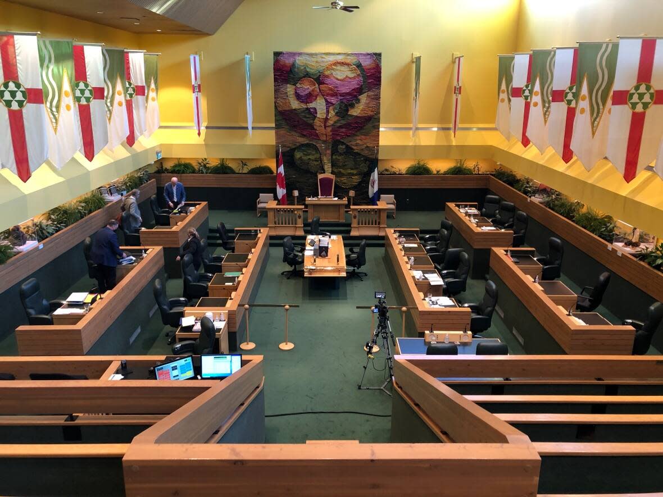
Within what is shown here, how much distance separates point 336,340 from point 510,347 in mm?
2695

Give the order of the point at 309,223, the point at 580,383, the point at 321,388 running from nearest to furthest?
the point at 580,383 → the point at 321,388 → the point at 309,223

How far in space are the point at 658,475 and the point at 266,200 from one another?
42.8 feet

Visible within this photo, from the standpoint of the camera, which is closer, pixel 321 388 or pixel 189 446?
pixel 189 446

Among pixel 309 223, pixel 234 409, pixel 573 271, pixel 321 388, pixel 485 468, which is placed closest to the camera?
pixel 485 468

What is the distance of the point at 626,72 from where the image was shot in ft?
23.7

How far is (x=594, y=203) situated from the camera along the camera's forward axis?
995 cm

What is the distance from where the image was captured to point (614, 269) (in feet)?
30.0

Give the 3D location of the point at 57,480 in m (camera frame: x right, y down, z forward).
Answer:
(-1.37, 1.16, 2.67)

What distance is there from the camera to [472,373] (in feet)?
15.2

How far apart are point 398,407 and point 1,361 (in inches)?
149

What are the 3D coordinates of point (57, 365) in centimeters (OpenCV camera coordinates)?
(-260, 111, 505)

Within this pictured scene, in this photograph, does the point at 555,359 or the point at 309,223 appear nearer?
the point at 555,359

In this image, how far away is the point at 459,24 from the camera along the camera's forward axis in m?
15.5

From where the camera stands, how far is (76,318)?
7.04 m

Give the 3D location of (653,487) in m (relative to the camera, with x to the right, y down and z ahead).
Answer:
(1.84, 1.37, 3.04)

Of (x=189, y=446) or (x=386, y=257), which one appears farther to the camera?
(x=386, y=257)

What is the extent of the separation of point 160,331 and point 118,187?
6.28m

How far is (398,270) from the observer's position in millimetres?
10000

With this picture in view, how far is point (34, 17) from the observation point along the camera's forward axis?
952 cm

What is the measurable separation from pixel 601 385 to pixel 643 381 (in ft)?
1.29

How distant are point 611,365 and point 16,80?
7.62 m

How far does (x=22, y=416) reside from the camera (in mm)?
3773
